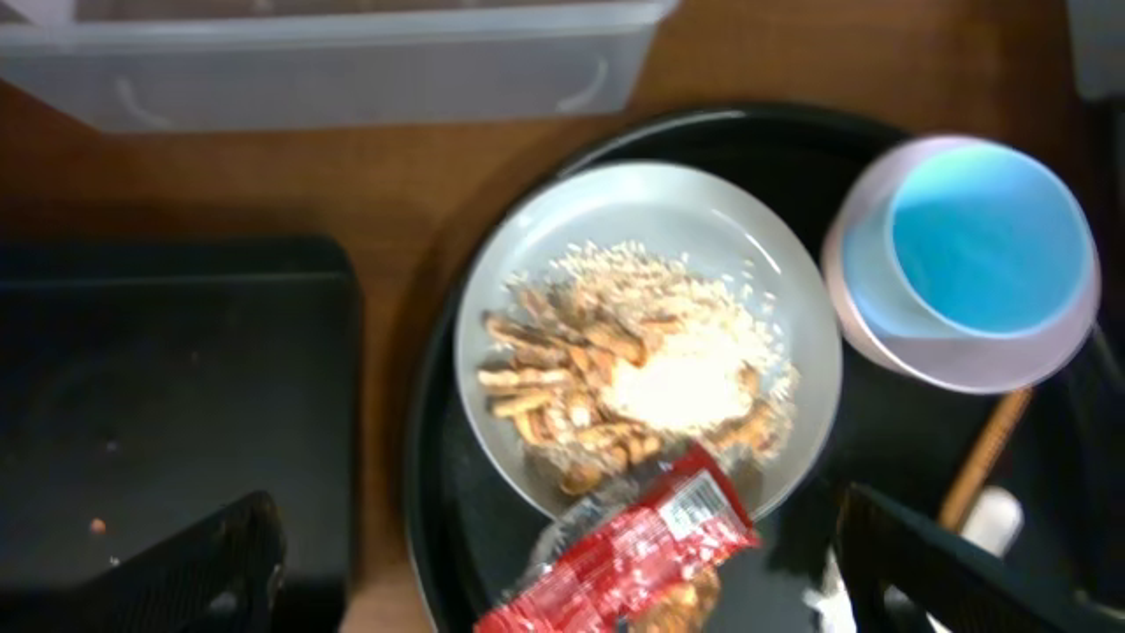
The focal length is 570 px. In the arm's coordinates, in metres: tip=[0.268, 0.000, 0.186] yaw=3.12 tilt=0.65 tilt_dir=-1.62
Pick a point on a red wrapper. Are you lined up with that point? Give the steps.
Red wrapper: pixel (660, 538)
Spot straight below the gripper: (554, 460)
Offset right in the picture: about 0.045 m
Offset up in the picture: about -0.030 m
Picture right, in the arm's axes = (cos(yaw), sin(yaw)) = (cos(3.12), sin(3.12)) = (-1.000, 0.022)
Picture up, in the arm's axes = (-sin(yaw), cos(yaw)) = (-0.022, -1.000)
Move = offset right * picture right + offset up * picture up = 0.045 * (-1.000, 0.022) + (-0.030) * (-0.022, -1.000) = (-0.044, 0.031) m
Target = tip + move = (0.268, 0.000) + (-0.044, 0.031) = (0.224, 0.031) m
Length of the move = sqrt((-0.044)^2 + 0.031^2) = 0.054 m
Lined up (within 0.02 m)? 0.054 >= 0.02, so no
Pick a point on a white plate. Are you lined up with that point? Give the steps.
White plate: pixel (776, 296)
Spot straight below the gripper: (554, 460)
Offset right in the picture: about 0.115 m
Offset up in the picture: about 0.085 m
Picture right, in the arm's axes = (cos(yaw), sin(yaw)) = (cos(3.12), sin(3.12)) = (-1.000, 0.022)
Picture up, in the arm's axes = (-sin(yaw), cos(yaw)) = (-0.022, -1.000)
Move = offset right * picture right + offset up * picture up = 0.115 * (-1.000, 0.022) + 0.085 * (-0.022, -1.000) = (-0.117, -0.082) m
Target = tip + move = (0.268, 0.000) + (-0.117, -0.082) = (0.151, -0.082) m
Length of the move = sqrt((-0.117)^2 + (-0.082)^2) = 0.143 m
Lined up (within 0.02 m)? 0.143 >= 0.02, so no
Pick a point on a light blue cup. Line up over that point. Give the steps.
Light blue cup: pixel (976, 238)
Spot straight below the gripper: (554, 460)
Offset right in the picture: about 0.194 m
Offset up in the picture: about 0.102 m
Picture right, in the arm's axes = (cos(yaw), sin(yaw)) = (cos(3.12), sin(3.12)) = (-1.000, 0.022)
Picture up, in the arm's axes = (-sin(yaw), cos(yaw)) = (-0.022, -1.000)
Move = offset right * picture right + offset up * picture up = 0.194 * (-1.000, 0.022) + 0.102 * (-0.022, -1.000) = (-0.196, -0.098) m
Target = tip + move = (0.268, 0.000) + (-0.196, -0.098) = (0.072, -0.098) m
Length of the move = sqrt((-0.196)^2 + (-0.098)^2) = 0.219 m
Already lined up (within 0.02 m)? 0.219 >= 0.02, so no
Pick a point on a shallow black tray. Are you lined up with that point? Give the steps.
Shallow black tray: pixel (159, 405)
Spot straight below the gripper: (554, 460)
Offset right in the picture: about -0.201 m
Offset up in the picture: about 0.025 m
Picture right, in the arm's axes = (cos(yaw), sin(yaw)) = (cos(3.12), sin(3.12)) = (-1.000, 0.022)
Picture up, in the arm's axes = (-sin(yaw), cos(yaw)) = (-0.022, -1.000)
Move = offset right * picture right + offset up * picture up = -0.201 * (-1.000, 0.022) + 0.025 * (-0.022, -1.000) = (0.200, -0.029) m
Target = tip + move = (0.268, 0.000) + (0.200, -0.029) = (0.468, -0.029) m
Length of the move = sqrt(0.200^2 + (-0.029)^2) = 0.202 m
Lined up (within 0.02 m)? 0.202 >= 0.02, so no
